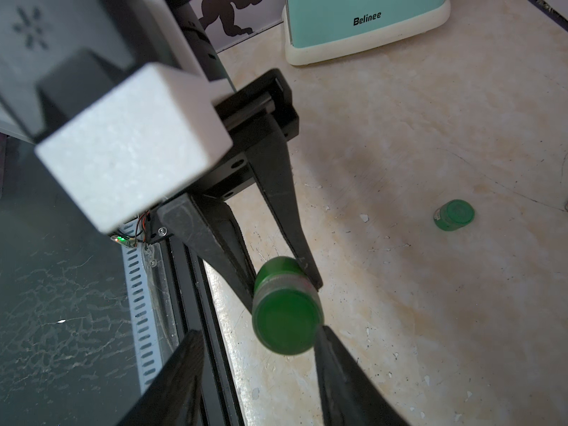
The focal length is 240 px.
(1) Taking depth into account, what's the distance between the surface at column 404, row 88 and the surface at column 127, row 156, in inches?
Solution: 20.0 in.
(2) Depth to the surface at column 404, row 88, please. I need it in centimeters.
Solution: 44.4 cm.
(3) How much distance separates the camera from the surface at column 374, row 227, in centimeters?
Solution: 37.6 cm.
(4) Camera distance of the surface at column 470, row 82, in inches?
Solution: 17.2 in.
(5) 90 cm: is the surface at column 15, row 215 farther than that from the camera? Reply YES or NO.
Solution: NO.
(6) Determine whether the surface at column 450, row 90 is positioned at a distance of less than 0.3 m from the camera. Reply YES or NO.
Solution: NO.
